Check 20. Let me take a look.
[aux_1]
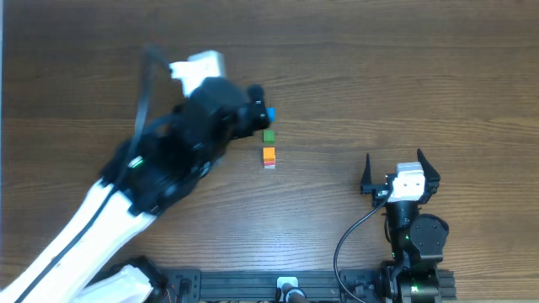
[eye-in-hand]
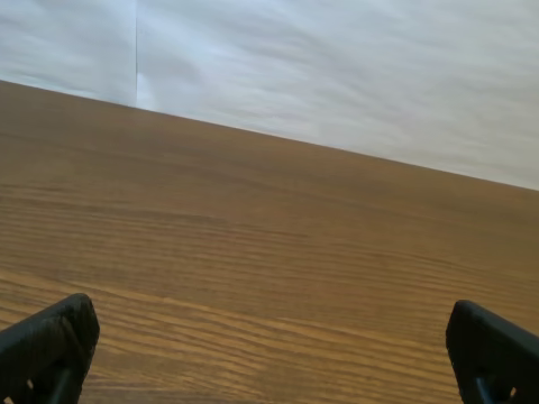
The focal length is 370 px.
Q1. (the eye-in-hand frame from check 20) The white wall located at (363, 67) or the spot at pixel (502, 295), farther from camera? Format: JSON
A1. {"result": "white wall located at (363, 67)"}

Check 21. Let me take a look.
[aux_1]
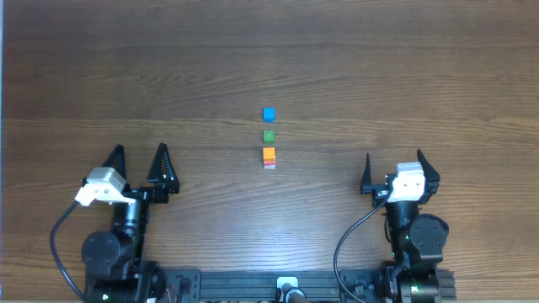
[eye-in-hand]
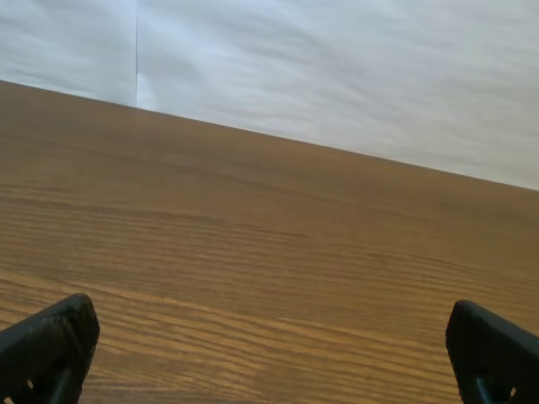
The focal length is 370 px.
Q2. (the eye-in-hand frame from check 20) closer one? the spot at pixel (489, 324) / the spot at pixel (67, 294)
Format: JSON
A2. {"result": "spot at pixel (489, 324)"}

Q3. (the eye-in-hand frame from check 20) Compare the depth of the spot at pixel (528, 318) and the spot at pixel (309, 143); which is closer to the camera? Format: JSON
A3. {"result": "spot at pixel (528, 318)"}

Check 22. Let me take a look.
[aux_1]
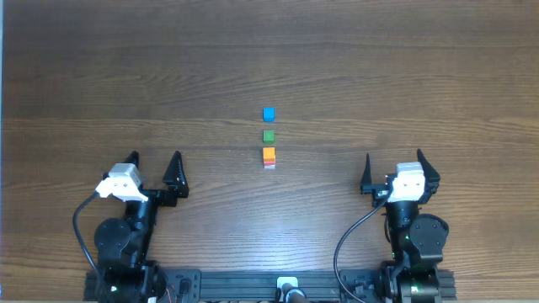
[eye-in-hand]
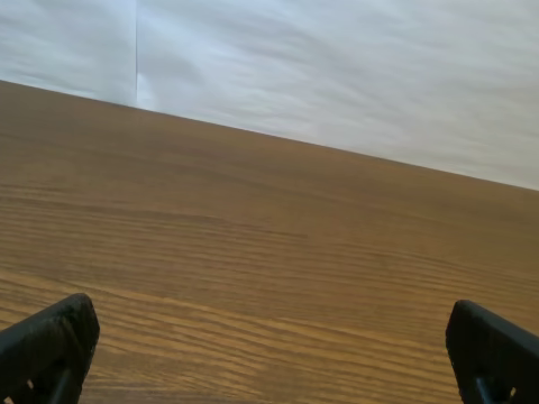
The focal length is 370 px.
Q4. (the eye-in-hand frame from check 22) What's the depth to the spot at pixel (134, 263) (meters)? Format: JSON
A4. {"result_m": 0.329}

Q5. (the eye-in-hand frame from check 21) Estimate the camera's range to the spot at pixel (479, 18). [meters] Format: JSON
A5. {"result_m": 0.513}

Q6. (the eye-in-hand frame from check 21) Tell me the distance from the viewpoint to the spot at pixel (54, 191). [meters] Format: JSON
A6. {"result_m": 0.393}

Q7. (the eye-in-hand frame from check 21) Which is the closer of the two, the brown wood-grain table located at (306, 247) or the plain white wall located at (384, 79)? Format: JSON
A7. {"result": "brown wood-grain table"}

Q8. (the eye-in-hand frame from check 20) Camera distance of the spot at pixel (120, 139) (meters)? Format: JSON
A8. {"result_m": 0.516}

